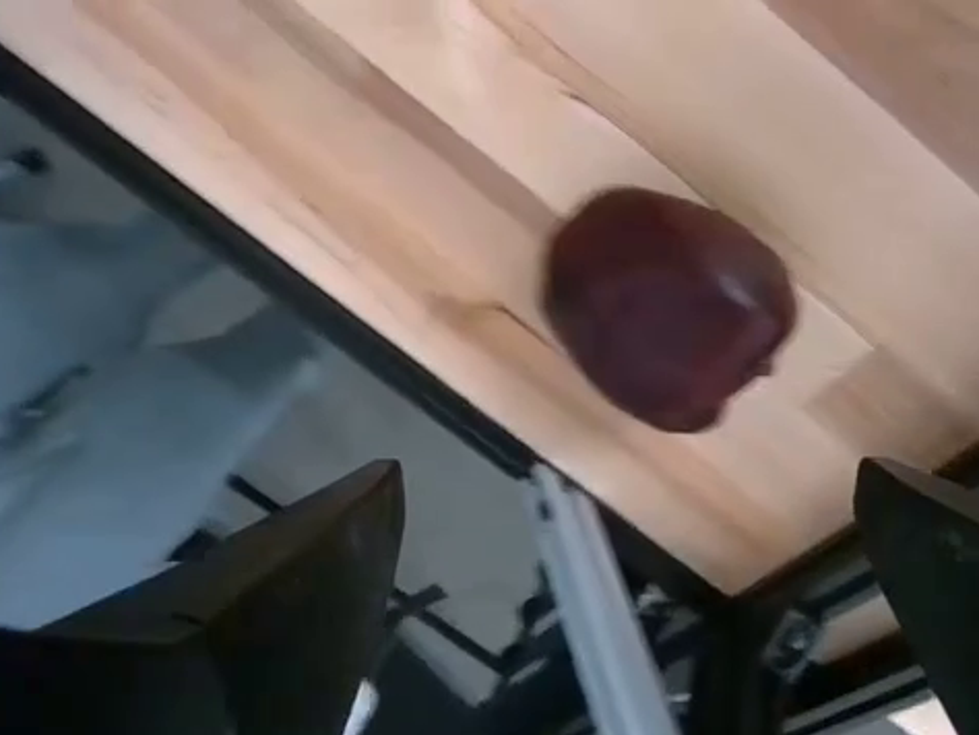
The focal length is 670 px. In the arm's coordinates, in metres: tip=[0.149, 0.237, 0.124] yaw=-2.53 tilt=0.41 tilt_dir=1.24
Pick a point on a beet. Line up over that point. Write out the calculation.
Beet: pixel (699, 265)
Where the gripper would land: (753, 210)
Error right in the picture ≈ -0.011 m
Error up in the picture ≈ -0.011 m
Picture right, in the arm's axes = (cos(yaw), sin(yaw)) = (cos(-2.53), sin(-2.53)) = (-0.819, -0.574)
Picture up, in the arm's axes = (-sin(yaw), cos(yaw)) = (0.574, -0.819)
Move = error right × picture right + error up × picture up = -0.011 × (-0.819, -0.574) + (-0.011) × (0.574, -0.819) = (0.003, 0.015) m
Target = tip + move = (0.149, 0.237) + (0.003, 0.015) = (0.152, 0.252) m
Length of the move = √(0.003² + 0.015²) = 0.015 m
Lined up before moving (within 0.02 m)? 0.015 < 0.02, so yes
